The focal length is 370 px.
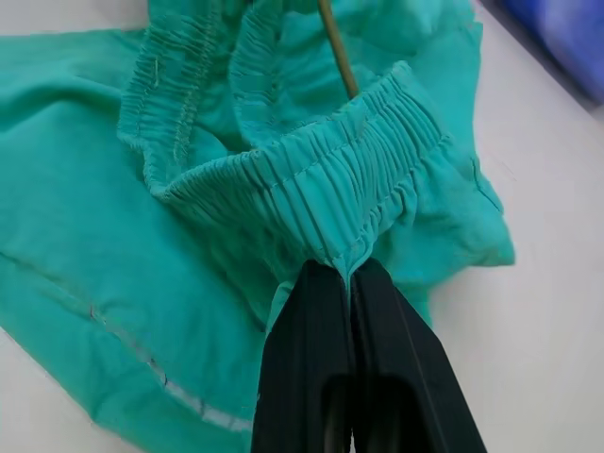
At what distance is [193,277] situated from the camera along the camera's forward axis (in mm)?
137

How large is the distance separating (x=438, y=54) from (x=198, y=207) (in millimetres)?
197

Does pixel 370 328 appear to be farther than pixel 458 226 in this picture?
No

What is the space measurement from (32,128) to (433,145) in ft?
0.484

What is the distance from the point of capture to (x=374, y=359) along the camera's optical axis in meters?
0.062

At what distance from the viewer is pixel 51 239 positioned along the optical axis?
132 mm

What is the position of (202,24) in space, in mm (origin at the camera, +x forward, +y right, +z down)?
(153, -39, -84)

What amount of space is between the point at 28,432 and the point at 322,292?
0.123 m

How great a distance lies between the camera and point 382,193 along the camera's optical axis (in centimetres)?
9.6

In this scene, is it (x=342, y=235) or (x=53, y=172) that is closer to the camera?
(x=342, y=235)

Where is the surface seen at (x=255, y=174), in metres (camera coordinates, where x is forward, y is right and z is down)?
(0.081, -0.009, -0.011)

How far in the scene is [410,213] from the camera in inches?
4.17

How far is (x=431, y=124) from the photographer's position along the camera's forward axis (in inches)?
4.26

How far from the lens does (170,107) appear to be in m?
0.155

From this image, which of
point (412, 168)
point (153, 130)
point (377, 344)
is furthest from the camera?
point (153, 130)

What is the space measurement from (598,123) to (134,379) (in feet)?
1.829

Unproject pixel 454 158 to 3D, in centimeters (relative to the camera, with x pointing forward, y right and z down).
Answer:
(11.3, 4.8, -2.1)

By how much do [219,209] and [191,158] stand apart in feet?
0.170

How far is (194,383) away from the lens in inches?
5.01

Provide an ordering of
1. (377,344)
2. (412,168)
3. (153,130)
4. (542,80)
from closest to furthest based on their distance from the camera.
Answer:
(377,344) → (412,168) → (153,130) → (542,80)

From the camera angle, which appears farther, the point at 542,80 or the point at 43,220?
the point at 542,80

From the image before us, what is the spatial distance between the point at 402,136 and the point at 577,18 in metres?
0.459

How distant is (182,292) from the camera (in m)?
0.135
